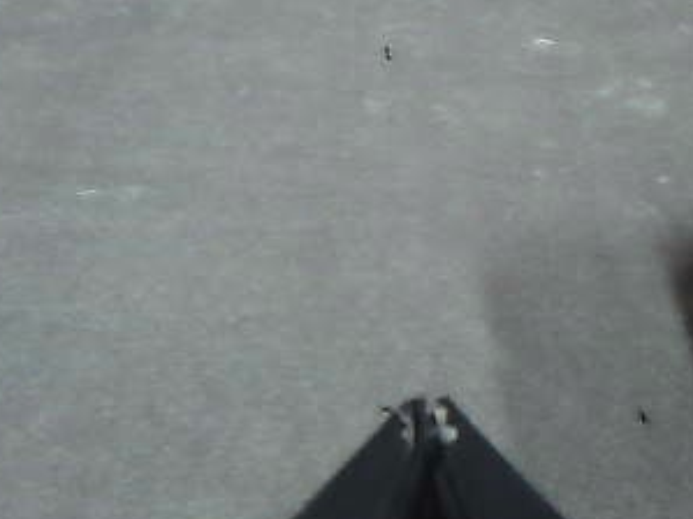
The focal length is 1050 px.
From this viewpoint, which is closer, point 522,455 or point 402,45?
point 522,455

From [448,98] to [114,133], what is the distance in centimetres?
14.4

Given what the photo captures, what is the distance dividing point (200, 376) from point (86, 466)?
0.142 feet

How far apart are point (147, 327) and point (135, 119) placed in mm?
145

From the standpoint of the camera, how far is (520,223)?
15.02 inches

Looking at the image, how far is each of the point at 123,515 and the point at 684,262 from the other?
20.1 cm

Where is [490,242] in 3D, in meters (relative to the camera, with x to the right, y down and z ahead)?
(0.051, -0.006, 0.372)

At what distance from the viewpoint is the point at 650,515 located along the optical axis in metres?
0.270

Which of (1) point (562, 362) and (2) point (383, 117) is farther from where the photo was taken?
(2) point (383, 117)

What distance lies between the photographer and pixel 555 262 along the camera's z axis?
36.0 cm

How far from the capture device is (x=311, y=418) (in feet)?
0.999

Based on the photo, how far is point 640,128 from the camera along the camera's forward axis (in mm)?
437

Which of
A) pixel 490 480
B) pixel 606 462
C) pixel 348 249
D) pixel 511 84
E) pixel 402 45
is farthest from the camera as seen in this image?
pixel 402 45

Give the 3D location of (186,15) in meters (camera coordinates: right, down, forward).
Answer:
(-0.082, -0.127, 0.547)

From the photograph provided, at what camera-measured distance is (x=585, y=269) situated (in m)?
0.357

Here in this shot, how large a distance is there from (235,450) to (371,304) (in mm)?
74

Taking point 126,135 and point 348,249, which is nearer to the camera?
point 348,249

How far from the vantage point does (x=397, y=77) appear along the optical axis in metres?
0.483

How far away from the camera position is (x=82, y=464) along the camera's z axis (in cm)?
29.4

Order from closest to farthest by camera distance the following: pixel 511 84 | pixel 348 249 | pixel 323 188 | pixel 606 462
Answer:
pixel 606 462 → pixel 348 249 → pixel 323 188 → pixel 511 84

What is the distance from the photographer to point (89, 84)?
0.483 metres

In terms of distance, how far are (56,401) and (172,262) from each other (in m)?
0.071

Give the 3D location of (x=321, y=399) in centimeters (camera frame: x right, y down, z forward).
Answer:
(-0.7, 4.1, 31.0)
